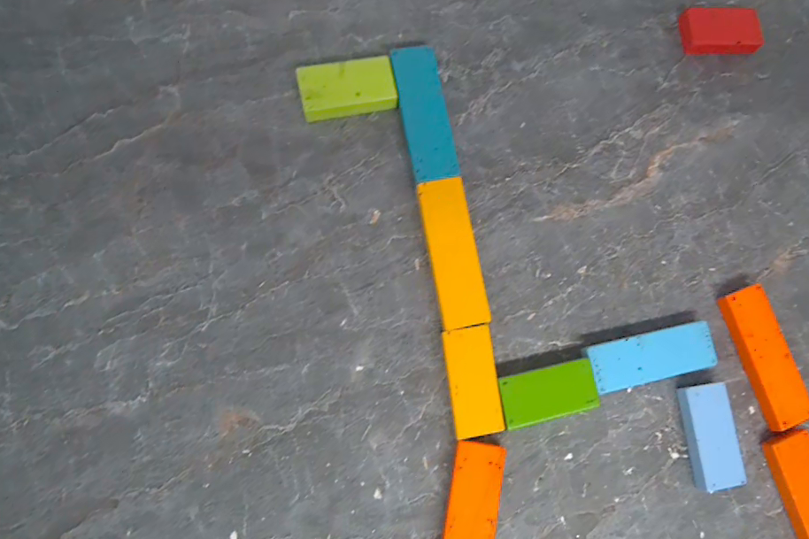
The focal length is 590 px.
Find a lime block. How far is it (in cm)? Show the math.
Pixel: (344, 89)
Edge pixels: (300, 96), (395, 81)
Size in pixels = √((395 − 300)² + (96 − 81)²) = 96 px
Actual size ≈ 6.1 cm
Depth = focal length × actual size / size in pixels = 590 × 6.1 / 96 = 37.5 cm
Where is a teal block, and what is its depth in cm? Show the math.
Pixel: (424, 116)
Edge pixels: (410, 48), (438, 179)
Size in pixels = √((438 − 410)² + (179 − 48)²) = 134 px
Actual size ≈ 8.8 cm
Depth = focal length × actual size / size in pixels = 590 × 8.8 / 134 = 38.7 cm
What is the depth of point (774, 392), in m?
0.392
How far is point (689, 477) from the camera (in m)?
0.382
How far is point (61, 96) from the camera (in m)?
0.361
